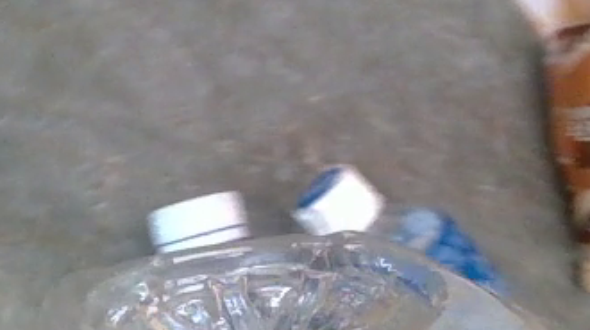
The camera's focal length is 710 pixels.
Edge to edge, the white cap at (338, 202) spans 31mm.
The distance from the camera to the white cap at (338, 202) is 281mm.
